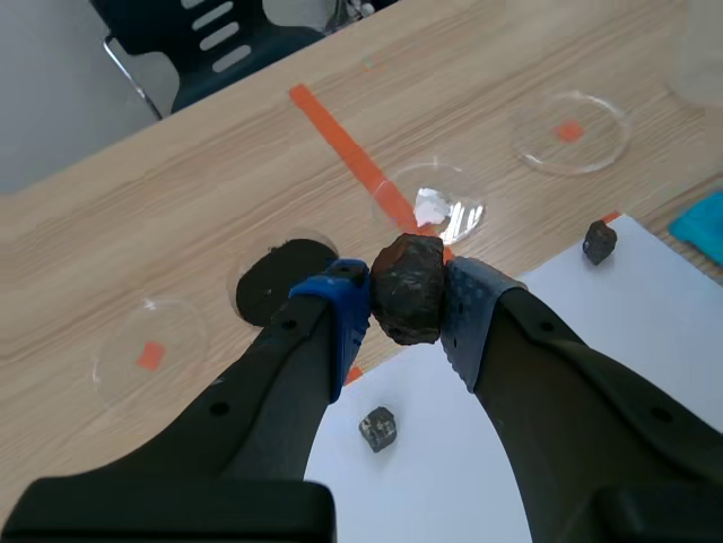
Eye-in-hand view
Operator: Could you estimate how far the spot at (623, 277) is from the camera in m?
Robot: 0.290
Operator: From the camera's point of view, which is nearer: the spot at (404, 32) or the spot at (313, 328)?
Robot: spot at (313, 328)
Operator: How much distance separates the camera from the spot at (173, 218) in m?
Robot: 0.402
Operator: Please verify whether the lens is less than 0.51 m from the spot at (615, 319).
Robot: yes
Operator: Estimate how far from the lens the spot at (512, 141) is. I need it in m.
Robot: 0.374
Operator: Please tell me the depth of the spot at (412, 165) as seen from the camera. I need it in m.
Robot: 0.381
Operator: Kindly provide the distance between the spot at (615, 319) and the spot at (512, 141). I need it in m.
Robot: 0.175
